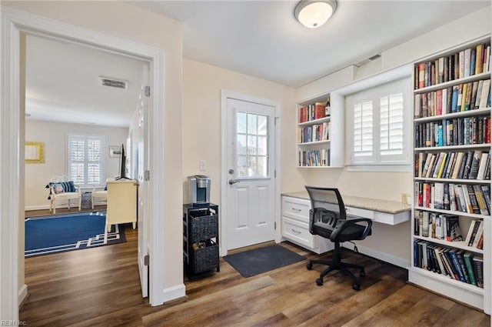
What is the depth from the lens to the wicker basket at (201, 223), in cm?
231.8
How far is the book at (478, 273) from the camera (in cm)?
181.7
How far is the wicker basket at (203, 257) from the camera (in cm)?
228.9
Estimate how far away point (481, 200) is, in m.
1.820
